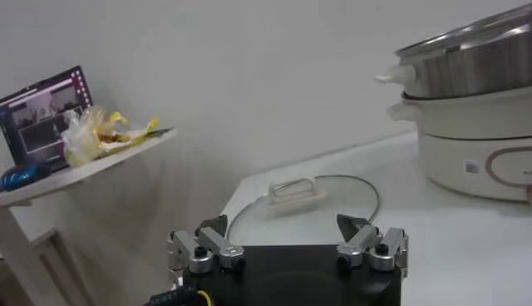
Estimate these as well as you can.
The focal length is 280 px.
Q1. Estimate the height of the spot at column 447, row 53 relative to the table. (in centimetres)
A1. It's 20.6 cm up.

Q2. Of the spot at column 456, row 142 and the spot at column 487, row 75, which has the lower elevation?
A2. It's the spot at column 456, row 142.

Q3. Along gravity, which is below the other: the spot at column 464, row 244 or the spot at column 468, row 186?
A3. It's the spot at column 464, row 244.

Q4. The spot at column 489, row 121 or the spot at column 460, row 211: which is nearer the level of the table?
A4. It's the spot at column 460, row 211.

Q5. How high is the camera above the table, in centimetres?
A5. It's 24.8 cm up.

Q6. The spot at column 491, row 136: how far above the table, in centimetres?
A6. It's 9.8 cm up.

